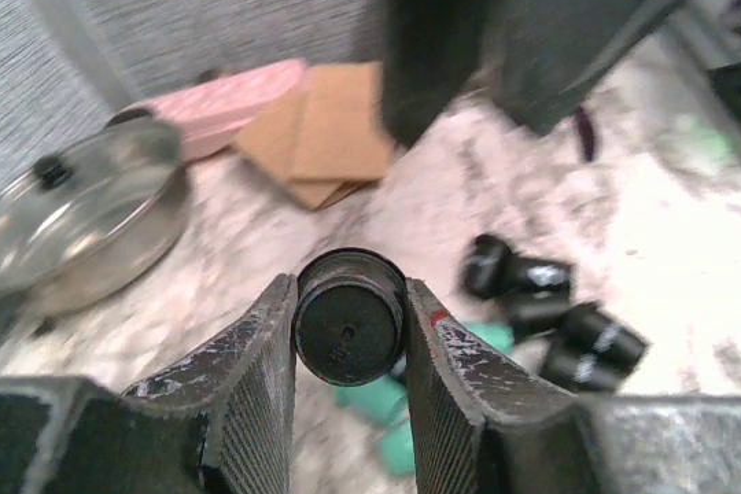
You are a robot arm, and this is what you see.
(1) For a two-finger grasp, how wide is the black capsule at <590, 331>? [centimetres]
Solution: roughly 2.3 cm
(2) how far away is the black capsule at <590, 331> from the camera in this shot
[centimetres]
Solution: I'd say 31.9 cm.
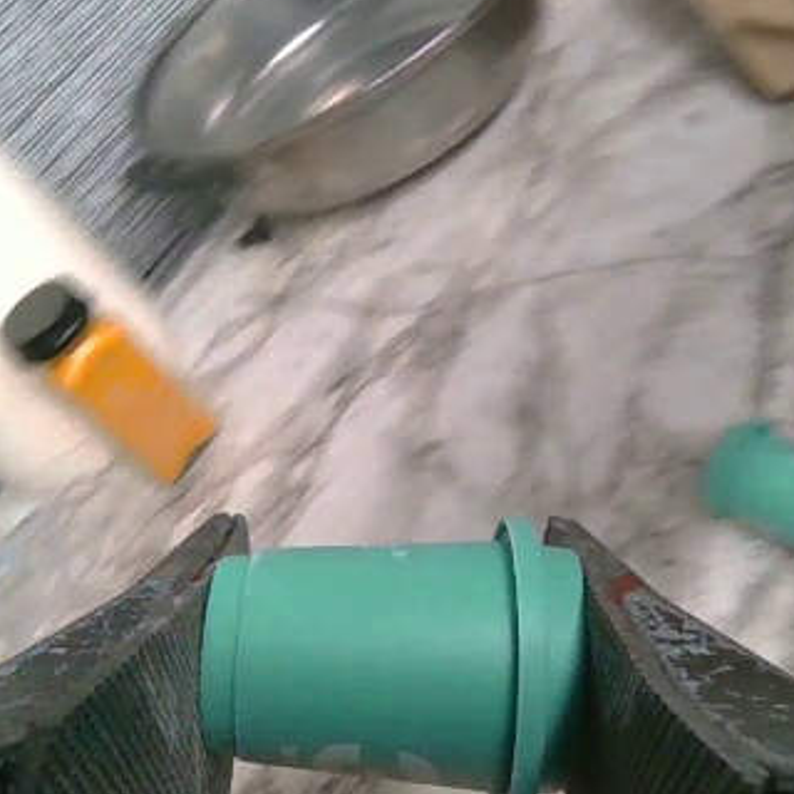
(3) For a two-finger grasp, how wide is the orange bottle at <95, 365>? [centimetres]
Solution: roughly 3.7 cm
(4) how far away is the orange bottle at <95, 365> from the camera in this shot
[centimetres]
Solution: I'd say 43.7 cm.
